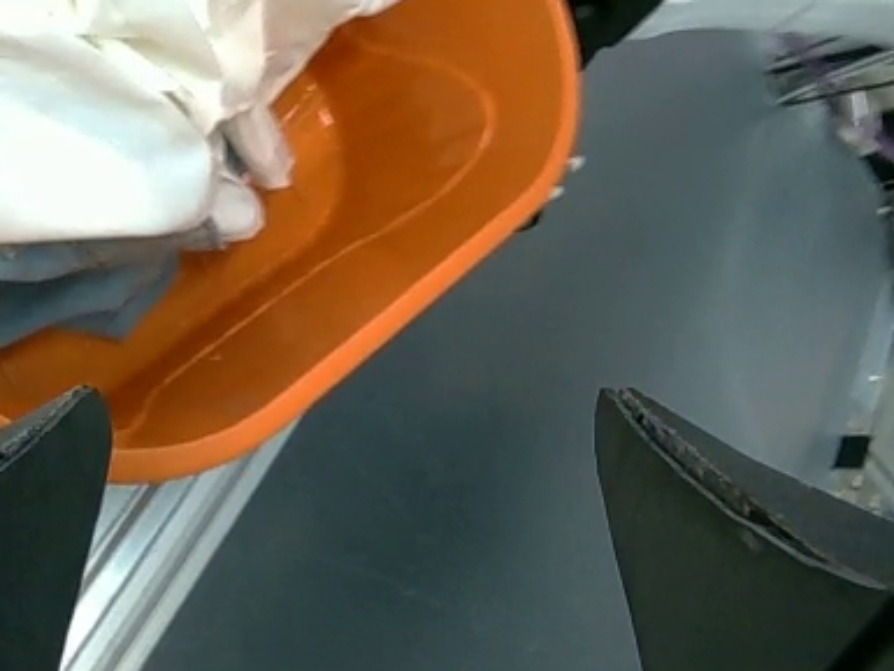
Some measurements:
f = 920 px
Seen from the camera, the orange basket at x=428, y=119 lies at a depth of 416 mm.
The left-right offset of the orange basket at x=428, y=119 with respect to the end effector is 21 mm right.
